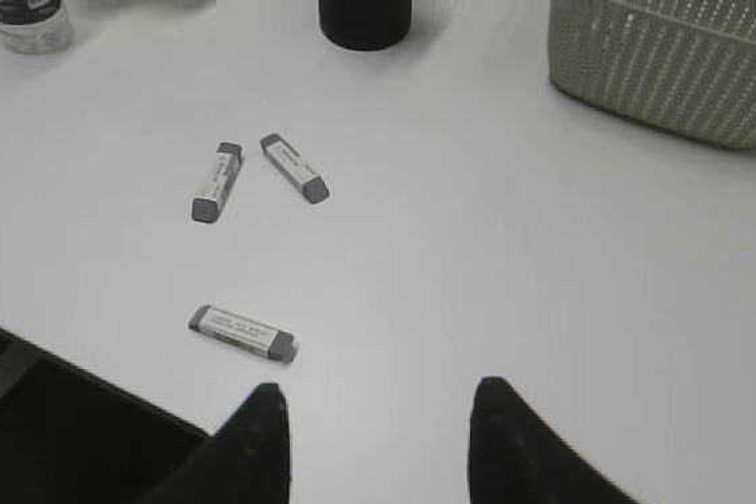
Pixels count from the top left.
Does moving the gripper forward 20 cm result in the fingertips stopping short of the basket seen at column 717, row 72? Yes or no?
Yes

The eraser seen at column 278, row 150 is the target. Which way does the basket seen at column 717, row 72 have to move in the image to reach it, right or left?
Left

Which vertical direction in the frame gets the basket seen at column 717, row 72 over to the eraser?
Down

